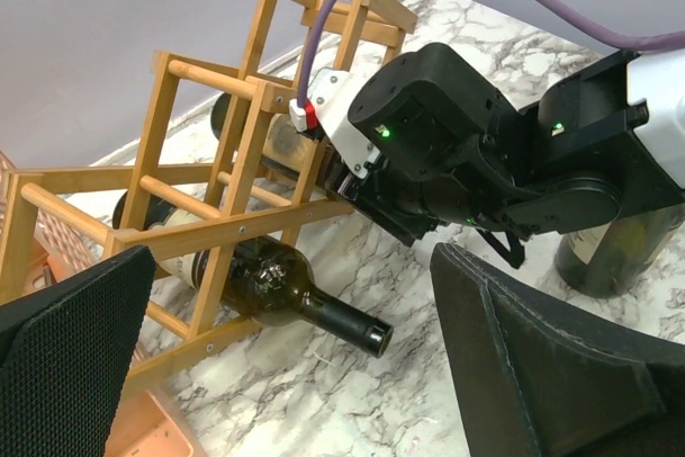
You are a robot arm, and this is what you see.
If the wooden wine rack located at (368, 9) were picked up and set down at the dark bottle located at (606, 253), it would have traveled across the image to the right.
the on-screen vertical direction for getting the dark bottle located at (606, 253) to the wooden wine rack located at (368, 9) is up
